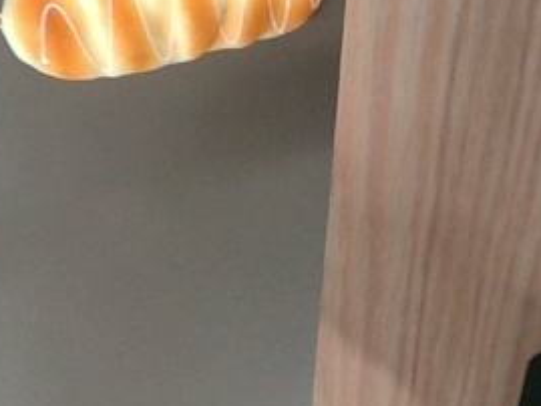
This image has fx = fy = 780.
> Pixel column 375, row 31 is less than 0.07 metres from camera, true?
no
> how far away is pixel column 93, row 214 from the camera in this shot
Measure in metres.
About 0.36 metres.
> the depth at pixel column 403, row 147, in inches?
7 inches from the camera.
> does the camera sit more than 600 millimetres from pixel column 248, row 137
no
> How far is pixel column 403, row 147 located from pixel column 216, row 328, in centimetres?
Just about 26 centimetres.
